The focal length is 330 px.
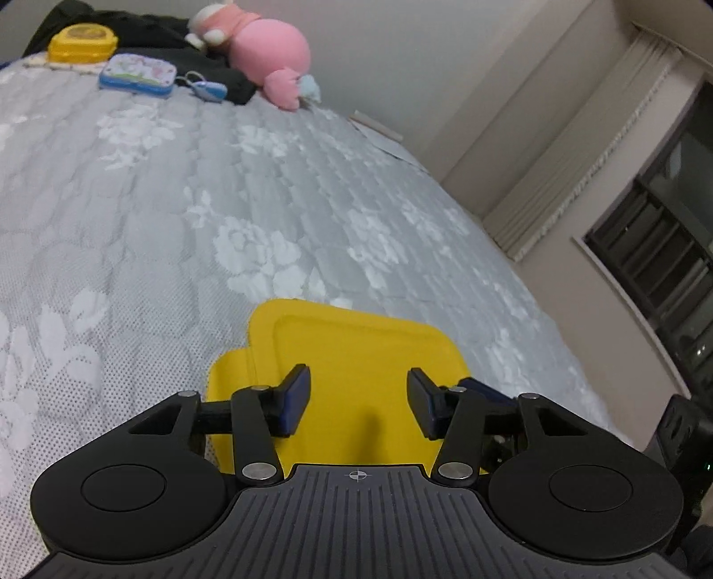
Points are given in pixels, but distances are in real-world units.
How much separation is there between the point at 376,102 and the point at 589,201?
4.009ft

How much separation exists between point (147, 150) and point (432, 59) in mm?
1240

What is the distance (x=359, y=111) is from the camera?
1.202 m

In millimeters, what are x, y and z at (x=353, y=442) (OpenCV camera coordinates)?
(-1, 74, 156)

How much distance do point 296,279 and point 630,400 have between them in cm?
165.8

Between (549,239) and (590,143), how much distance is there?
618 mm

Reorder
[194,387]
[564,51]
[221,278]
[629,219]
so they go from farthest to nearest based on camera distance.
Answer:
[629,219] → [564,51] → [221,278] → [194,387]

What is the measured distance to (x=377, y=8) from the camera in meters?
0.890

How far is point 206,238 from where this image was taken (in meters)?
0.294

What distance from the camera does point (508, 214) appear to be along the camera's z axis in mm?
1706

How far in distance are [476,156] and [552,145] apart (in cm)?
52.1

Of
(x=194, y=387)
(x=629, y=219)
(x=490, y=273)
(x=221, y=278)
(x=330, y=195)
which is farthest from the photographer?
(x=629, y=219)

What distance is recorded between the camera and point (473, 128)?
138.4cm

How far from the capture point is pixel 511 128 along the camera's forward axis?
4.659 feet

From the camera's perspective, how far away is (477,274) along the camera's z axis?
0.683 metres

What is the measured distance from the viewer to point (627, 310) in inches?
48.18

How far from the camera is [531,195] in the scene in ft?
5.264

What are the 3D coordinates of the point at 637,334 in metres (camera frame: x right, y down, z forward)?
(1.342, 0.190, 1.164)

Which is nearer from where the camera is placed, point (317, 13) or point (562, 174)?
point (317, 13)

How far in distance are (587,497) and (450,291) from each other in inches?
19.75

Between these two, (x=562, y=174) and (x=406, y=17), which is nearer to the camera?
(x=406, y=17)

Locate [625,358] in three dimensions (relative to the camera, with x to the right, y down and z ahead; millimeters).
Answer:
(1283, 307, 1187)
